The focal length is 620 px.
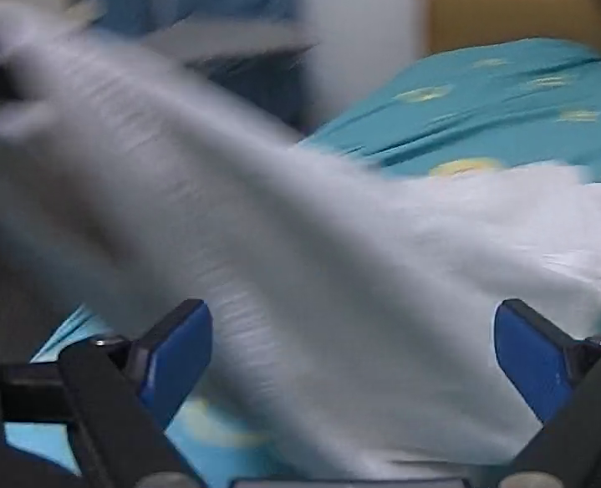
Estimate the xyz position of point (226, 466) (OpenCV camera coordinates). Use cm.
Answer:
(-4.1, 12.1, 31.9)

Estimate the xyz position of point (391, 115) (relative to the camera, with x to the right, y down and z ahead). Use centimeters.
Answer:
(11.8, -16.6, 78.8)

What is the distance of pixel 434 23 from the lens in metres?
1.14

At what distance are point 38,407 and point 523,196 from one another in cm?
47.0

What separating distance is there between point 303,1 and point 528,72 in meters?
0.71

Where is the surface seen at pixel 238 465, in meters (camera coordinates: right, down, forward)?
(-0.034, 0.120, 0.319)

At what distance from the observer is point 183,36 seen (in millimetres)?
1315

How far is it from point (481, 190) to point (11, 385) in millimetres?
471

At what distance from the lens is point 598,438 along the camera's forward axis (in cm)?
6.6

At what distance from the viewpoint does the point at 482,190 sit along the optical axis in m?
0.51

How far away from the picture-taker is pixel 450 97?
2.709ft

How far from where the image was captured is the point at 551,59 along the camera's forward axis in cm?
93.1

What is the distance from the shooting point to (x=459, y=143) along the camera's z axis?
2.282 ft

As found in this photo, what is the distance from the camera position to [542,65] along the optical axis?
91.4 cm

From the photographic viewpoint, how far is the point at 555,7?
100.3cm
